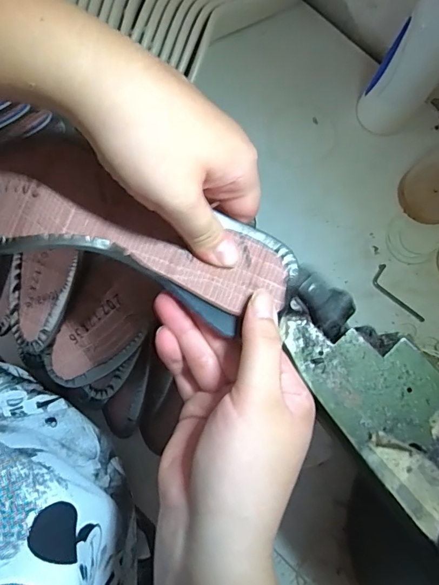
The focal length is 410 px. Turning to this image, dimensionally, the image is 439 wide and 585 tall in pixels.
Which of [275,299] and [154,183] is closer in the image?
[154,183]

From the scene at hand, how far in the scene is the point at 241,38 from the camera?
473 mm

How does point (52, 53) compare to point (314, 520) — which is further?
point (314, 520)

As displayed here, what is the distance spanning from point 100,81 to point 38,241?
0.303ft

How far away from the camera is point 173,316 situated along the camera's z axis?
0.23 meters

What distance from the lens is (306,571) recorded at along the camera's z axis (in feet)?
1.28

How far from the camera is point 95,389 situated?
1.214ft

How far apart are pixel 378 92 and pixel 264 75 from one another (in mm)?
135

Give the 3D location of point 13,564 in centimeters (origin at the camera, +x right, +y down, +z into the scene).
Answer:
(-8.8, 11.6, 17.7)

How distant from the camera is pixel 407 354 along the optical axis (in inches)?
9.47

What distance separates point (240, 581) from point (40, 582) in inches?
3.31

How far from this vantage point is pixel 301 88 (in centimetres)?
47.0

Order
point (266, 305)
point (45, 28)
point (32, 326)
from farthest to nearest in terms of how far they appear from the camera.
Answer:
point (32, 326)
point (266, 305)
point (45, 28)

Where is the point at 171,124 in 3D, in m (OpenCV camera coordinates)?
(-0.021, -0.074, 0.182)

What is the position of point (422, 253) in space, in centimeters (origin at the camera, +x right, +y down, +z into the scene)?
(21.3, -4.1, 43.5)

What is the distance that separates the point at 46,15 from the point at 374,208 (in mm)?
366

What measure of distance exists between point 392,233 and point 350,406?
0.861ft

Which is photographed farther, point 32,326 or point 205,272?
point 32,326

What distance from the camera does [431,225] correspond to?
43.7cm

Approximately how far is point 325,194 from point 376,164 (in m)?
0.06

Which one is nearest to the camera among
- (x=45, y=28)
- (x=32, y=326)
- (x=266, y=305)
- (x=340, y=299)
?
(x=45, y=28)

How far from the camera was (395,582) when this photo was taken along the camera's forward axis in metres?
0.36

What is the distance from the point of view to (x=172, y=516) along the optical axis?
0.659 feet
